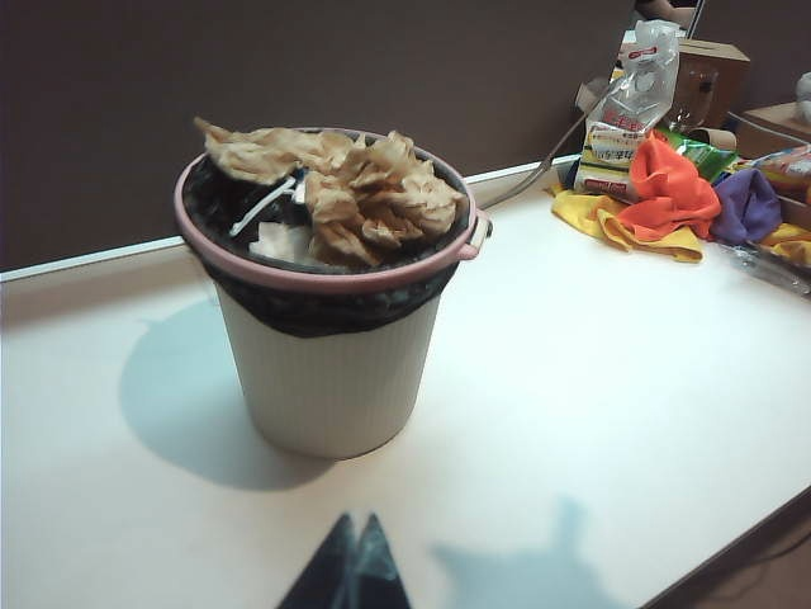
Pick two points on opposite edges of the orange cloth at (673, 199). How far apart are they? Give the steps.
Real span ~ 15.1 cm
Edges: (632, 181), (712, 217)
Span in pixels = sqrt((712 - 632)**2 + (217 - 181)**2) = 88 px
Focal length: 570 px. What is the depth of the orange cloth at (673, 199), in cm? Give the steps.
Distance from the camera = focal length * real span / span in pixels = 570 * 15.1 / 88 = 97.8 cm
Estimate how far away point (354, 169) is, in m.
0.46
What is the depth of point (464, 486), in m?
0.58
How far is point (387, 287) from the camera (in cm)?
41.5
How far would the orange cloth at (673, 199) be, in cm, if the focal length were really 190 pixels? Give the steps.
Distance from the camera = focal length * real span / span in pixels = 190 * 15.1 / 88 = 32.6 cm
